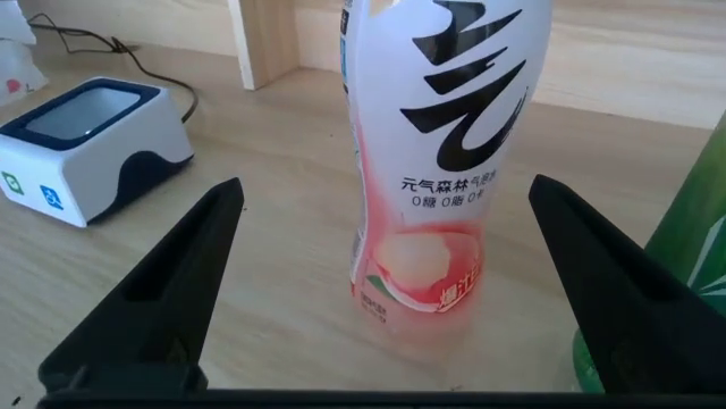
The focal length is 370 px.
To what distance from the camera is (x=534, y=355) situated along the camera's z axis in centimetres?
18.6

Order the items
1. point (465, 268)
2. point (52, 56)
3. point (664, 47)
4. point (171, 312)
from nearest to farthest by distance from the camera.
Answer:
point (171, 312) → point (465, 268) → point (664, 47) → point (52, 56)

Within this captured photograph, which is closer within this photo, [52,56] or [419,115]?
[419,115]

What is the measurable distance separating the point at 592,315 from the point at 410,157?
6.4 centimetres

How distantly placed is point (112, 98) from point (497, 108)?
318 millimetres

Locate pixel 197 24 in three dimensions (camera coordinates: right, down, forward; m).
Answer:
(-0.264, -0.293, 0.591)

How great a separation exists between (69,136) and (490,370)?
315 mm

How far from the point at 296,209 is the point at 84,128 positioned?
16.8 centimetres

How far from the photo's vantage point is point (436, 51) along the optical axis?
93 millimetres

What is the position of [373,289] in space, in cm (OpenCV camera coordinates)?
(0.5, 3.7, 16.8)

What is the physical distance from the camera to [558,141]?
339 millimetres

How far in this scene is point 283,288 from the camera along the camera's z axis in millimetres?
225

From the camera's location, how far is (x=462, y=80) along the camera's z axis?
9.7cm

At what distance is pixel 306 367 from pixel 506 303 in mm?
115

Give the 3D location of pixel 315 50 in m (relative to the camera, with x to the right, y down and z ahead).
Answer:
(-0.064, -0.216, 0.511)

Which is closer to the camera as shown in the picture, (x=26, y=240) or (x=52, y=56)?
(x=26, y=240)

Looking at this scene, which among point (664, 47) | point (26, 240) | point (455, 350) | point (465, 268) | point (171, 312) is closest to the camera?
point (171, 312)

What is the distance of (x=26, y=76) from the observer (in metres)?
0.46

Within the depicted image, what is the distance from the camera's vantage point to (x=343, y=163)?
32.7 centimetres

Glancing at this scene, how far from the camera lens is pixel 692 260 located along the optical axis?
0.09m

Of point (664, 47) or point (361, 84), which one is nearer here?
point (361, 84)

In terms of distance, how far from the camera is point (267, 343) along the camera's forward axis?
197mm

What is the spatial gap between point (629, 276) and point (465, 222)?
6.1cm
